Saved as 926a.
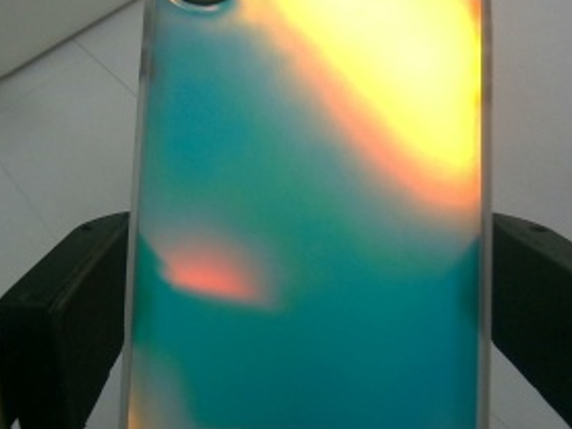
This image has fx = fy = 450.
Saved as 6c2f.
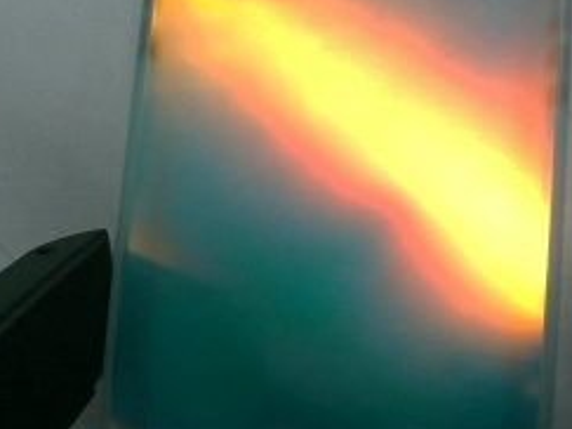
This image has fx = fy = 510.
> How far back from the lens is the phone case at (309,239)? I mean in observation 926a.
~8.2cm
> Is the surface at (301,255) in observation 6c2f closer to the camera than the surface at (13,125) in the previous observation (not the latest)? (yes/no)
yes
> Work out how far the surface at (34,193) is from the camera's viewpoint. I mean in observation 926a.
~25.7cm
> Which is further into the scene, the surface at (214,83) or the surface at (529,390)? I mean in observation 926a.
the surface at (529,390)
